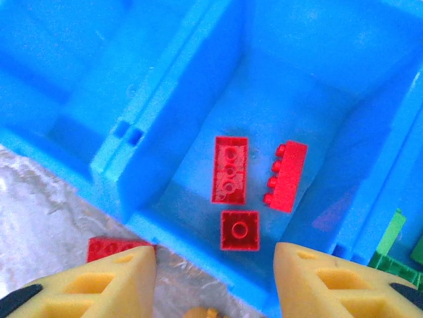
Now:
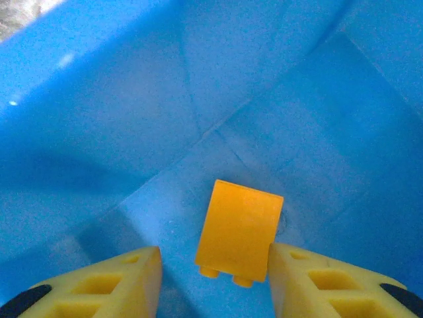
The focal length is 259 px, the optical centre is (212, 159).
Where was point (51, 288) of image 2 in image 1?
on the gripper
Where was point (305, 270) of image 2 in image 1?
on the gripper
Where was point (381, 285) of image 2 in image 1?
on the gripper
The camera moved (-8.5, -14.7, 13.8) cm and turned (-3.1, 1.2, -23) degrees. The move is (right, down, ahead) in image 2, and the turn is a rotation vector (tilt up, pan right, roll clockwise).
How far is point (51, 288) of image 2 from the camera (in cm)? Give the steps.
In image 1: it moves with the camera, so can't triangulate
Depth by eye ≈ 6.3 cm
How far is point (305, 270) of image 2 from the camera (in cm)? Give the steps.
In image 1: it moves with the camera, so can't triangulate
Depth by eye ≈ 7.0 cm
